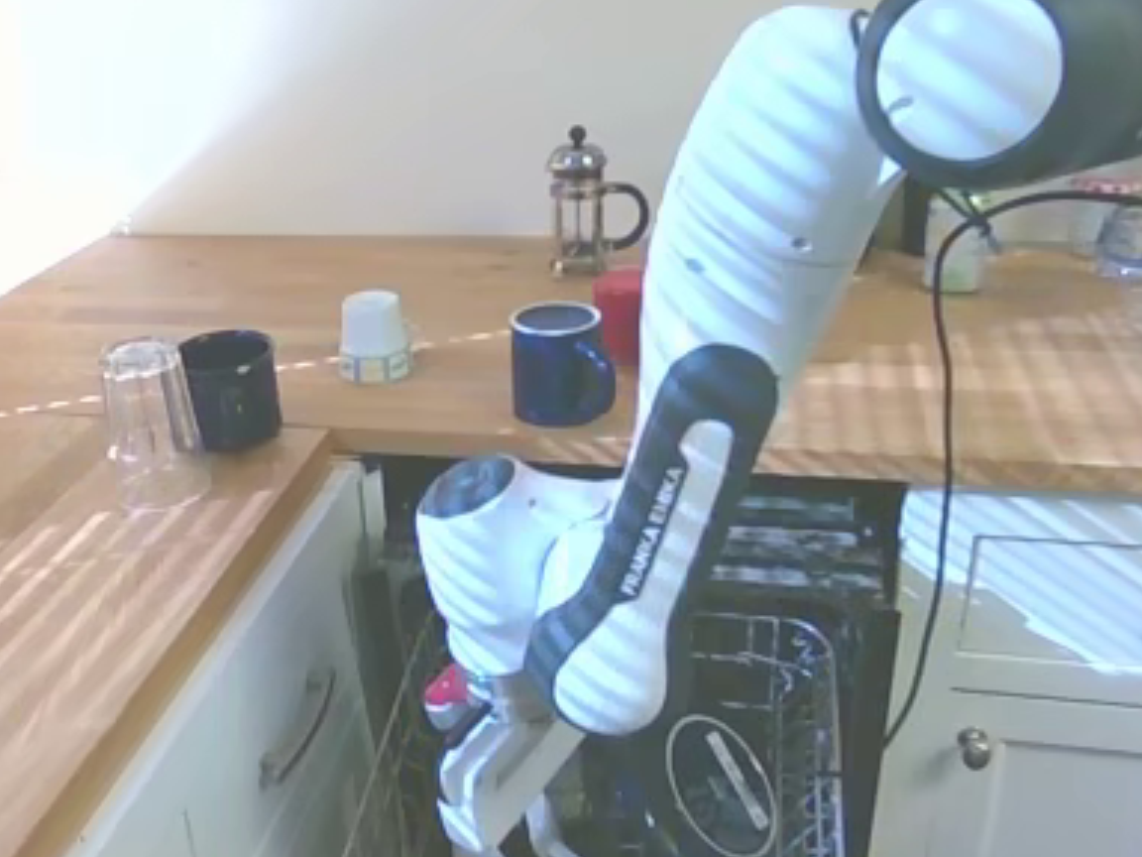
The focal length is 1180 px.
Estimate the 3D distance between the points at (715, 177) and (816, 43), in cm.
7.7
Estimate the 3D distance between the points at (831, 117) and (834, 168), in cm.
2.5
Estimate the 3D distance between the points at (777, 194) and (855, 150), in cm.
4.0
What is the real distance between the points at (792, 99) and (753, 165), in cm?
3.5
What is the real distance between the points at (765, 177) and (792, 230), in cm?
3.1
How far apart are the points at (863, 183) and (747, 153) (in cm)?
5.9
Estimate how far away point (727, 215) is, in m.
0.588
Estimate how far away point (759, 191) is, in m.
0.576
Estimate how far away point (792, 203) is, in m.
0.573
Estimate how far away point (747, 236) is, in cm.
58.7
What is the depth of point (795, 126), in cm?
55.9
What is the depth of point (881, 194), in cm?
58.5
